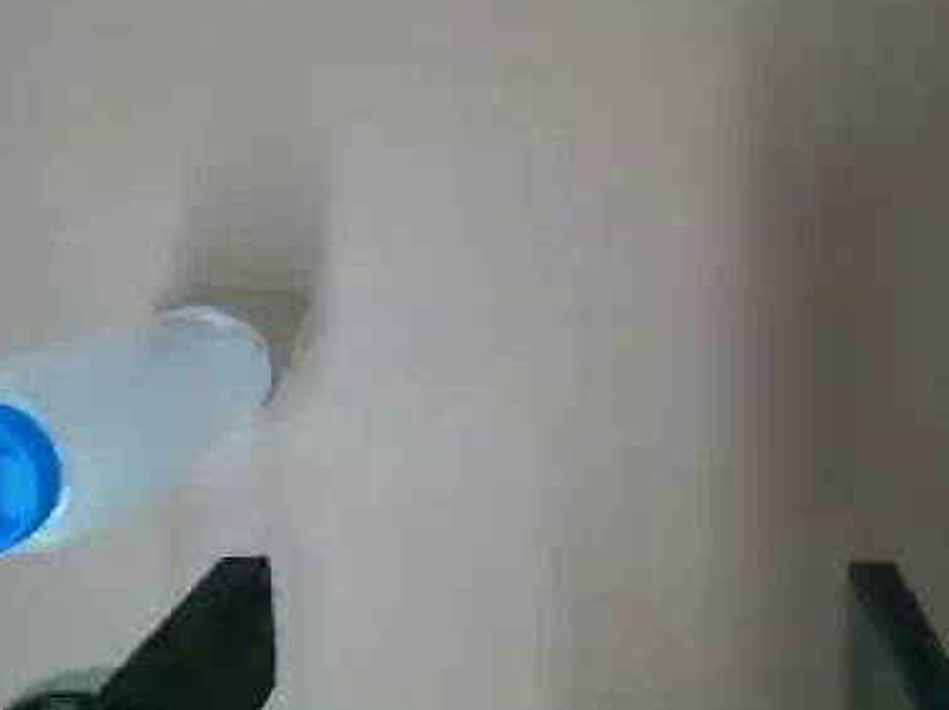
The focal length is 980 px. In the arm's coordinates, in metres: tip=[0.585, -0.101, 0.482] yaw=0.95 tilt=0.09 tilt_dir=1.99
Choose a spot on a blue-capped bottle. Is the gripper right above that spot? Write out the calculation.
Blue-capped bottle: pixel (69, 435)
Going straight down, the gripper lands at: (582, 303)
Error right in the image ≈ -0.224 m
Error up in the image ≈ -0.037 m
Image right, in the arm's axes = (cos(yaw), sin(yaw)) = (cos(0.95), sin(0.95)) = (0.582, 0.813)
Image up, in the arm's axes = (-sin(yaw), cos(yaw)) = (-0.813, 0.582)
Move = error right * image right + error up * image up = -0.224 * (0.582, 0.813) + (-0.037) * (-0.813, 0.582) = (-0.100, -0.204) m
Goal = tip + move = (0.585, -0.101) + (-0.100, -0.204) = (0.485, -0.305) m
Distance to move = sqrt((-0.100)^2 + (-0.204)^2) = 0.227 m
Lined up (within 0.02 m)? 0.227 >= 0.02, so no
